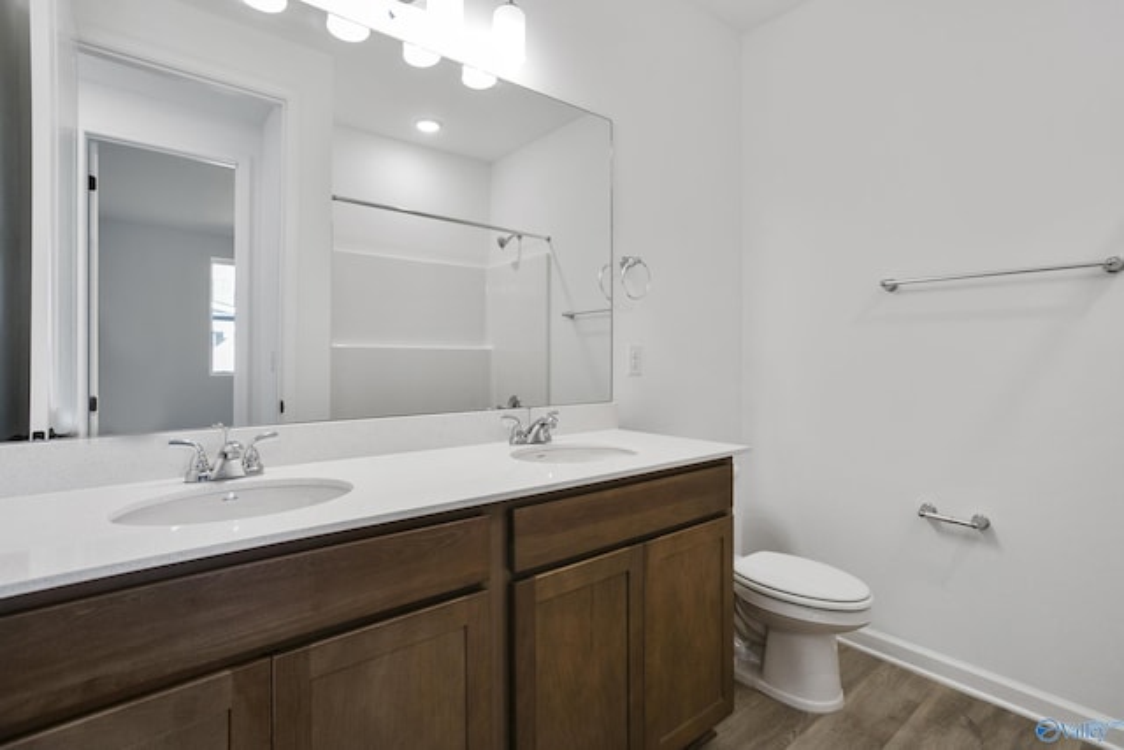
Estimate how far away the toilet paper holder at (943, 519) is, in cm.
182.2
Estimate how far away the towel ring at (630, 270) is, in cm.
200.2
